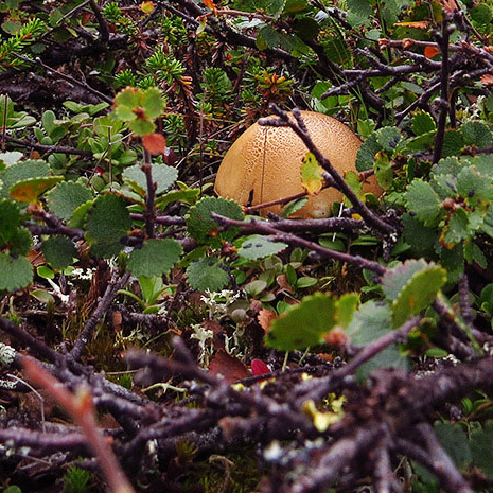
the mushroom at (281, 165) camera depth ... 259 mm
